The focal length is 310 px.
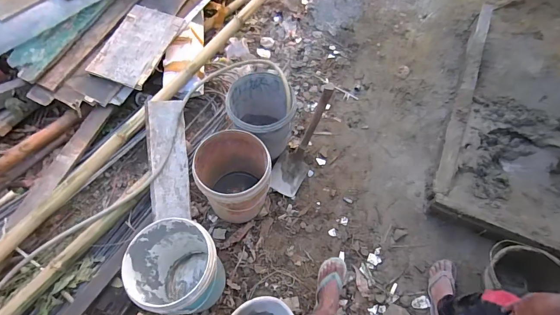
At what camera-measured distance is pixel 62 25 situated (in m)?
1.61

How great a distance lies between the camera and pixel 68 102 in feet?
5.04

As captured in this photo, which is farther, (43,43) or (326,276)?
(43,43)

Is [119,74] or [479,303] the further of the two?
[119,74]

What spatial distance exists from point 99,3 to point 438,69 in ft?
6.44

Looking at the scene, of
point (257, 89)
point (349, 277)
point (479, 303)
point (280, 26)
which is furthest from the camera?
point (280, 26)

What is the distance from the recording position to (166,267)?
1.33 m

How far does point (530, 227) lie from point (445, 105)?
2.488 feet

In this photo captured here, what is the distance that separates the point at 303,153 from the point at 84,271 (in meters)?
1.11

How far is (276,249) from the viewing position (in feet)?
4.67

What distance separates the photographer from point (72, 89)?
1546 millimetres

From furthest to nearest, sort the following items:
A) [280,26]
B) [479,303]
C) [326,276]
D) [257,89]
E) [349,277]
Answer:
1. [280,26]
2. [257,89]
3. [349,277]
4. [326,276]
5. [479,303]

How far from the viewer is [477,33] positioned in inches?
78.64

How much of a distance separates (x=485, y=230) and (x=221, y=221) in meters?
1.16

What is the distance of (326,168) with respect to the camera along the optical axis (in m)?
1.64

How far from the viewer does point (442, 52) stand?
203.2cm

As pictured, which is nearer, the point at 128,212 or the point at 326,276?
the point at 326,276

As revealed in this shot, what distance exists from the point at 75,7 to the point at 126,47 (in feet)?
1.09

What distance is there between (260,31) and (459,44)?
128.4 cm

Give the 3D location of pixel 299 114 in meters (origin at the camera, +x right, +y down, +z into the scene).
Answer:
(0.112, -0.244, 1.807)

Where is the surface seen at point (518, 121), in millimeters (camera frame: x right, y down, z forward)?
(1188, -178, 1585)

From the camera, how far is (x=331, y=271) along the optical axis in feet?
3.98

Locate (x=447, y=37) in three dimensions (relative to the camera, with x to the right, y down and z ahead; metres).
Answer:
(1.102, -0.787, 2.108)
